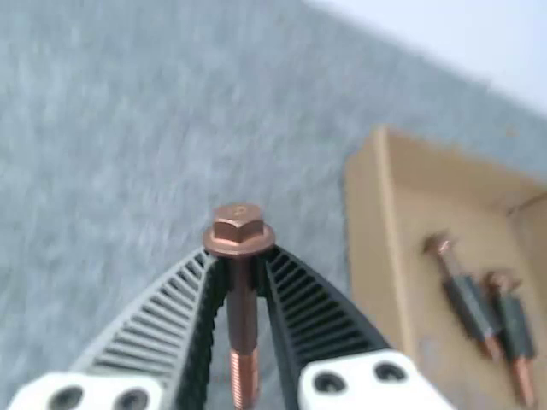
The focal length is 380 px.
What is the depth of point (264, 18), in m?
0.266
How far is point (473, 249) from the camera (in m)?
0.237
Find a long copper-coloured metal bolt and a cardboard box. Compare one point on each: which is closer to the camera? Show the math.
Long copper-coloured metal bolt: at (464, 295), depth ≈ 20.6 cm
Cardboard box: at (411, 190), depth ≈ 24.3 cm
Compare the depths: 20.6 < 24.3
Closer: long copper-coloured metal bolt
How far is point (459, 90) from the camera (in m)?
0.300
